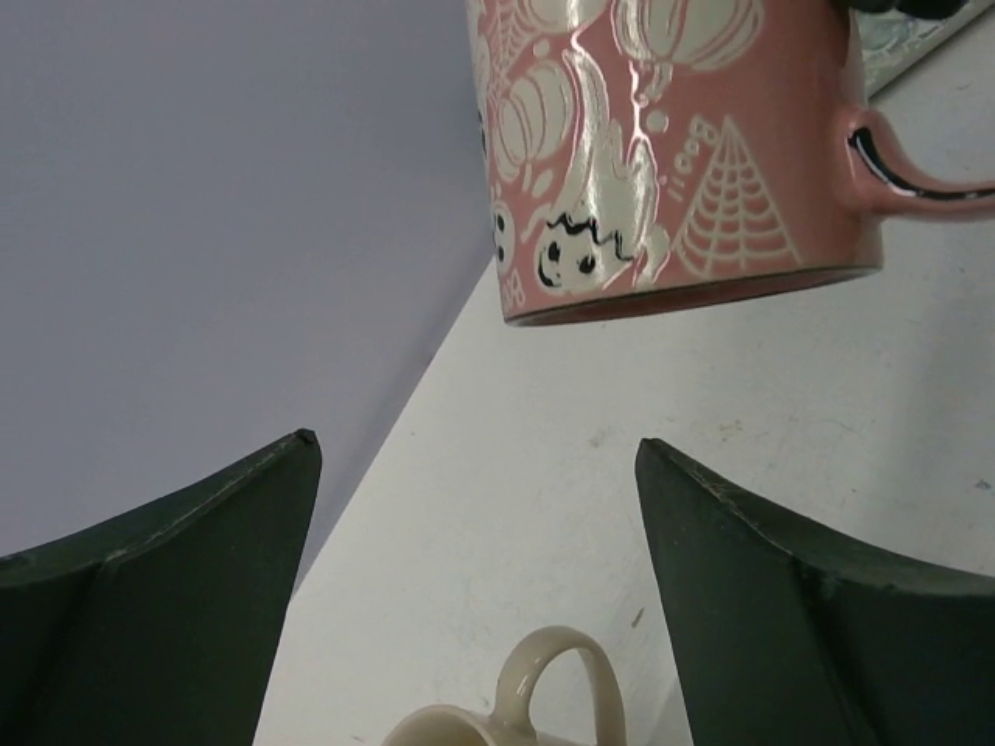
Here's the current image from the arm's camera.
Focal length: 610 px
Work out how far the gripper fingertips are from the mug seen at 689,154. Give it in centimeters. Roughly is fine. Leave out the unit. 8
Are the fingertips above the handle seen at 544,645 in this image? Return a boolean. True
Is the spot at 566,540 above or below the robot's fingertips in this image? Below
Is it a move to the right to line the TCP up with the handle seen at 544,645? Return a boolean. True
